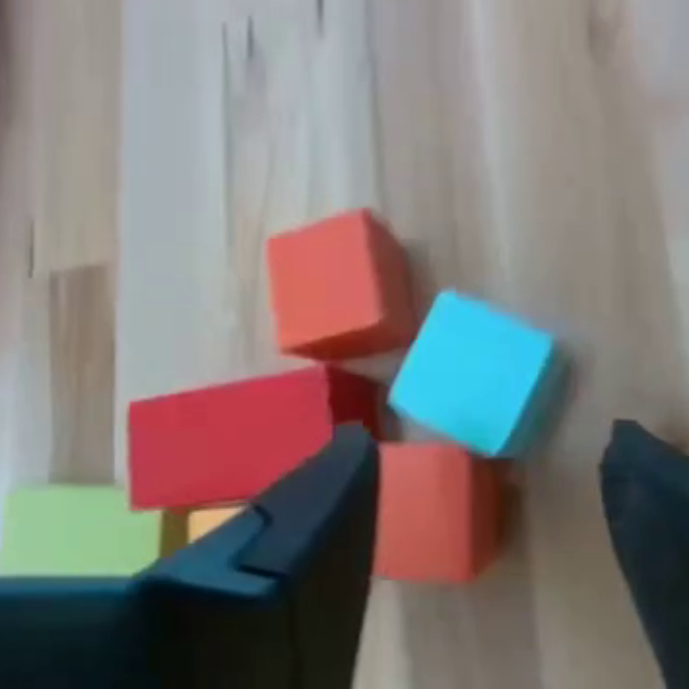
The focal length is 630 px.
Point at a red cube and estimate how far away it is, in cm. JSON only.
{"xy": [220, 437], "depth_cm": 16.2}
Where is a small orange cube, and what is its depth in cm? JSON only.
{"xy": [340, 290], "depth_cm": 16.1}
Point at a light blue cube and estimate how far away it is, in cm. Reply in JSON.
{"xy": [478, 379], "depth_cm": 15.1}
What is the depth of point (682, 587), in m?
0.078
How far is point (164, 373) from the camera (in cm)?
20.3
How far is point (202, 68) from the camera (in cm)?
22.0
